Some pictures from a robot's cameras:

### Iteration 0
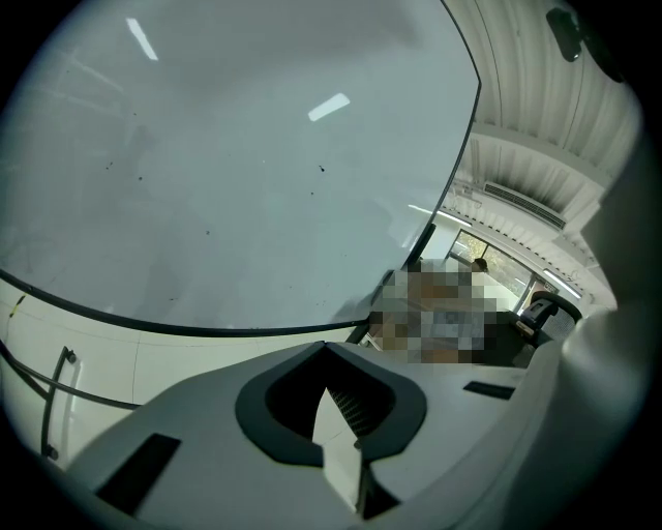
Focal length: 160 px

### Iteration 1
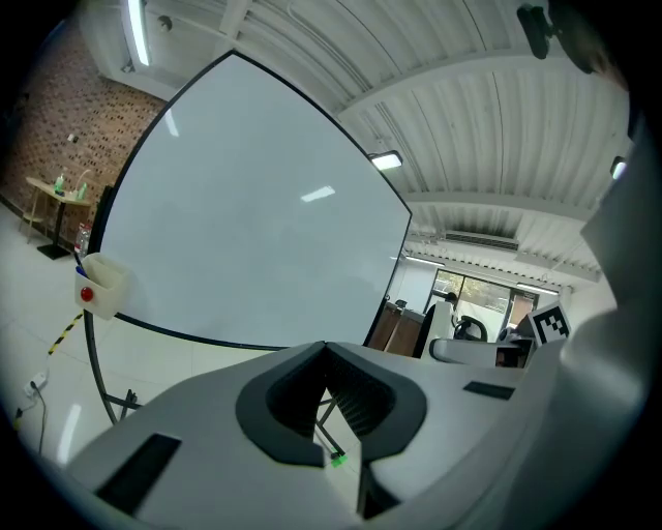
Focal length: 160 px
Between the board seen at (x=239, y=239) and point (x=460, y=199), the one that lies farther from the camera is point (x=460, y=199).
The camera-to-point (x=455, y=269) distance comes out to one hundred seventy inches.
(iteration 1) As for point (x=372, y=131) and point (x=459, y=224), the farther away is point (x=459, y=224).
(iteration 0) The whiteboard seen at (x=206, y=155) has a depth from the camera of four inches.
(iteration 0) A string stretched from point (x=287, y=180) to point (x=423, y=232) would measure fourteen inches.
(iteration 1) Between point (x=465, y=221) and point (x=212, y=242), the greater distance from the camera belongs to point (x=465, y=221).
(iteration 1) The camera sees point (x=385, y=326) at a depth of seventy-two inches.
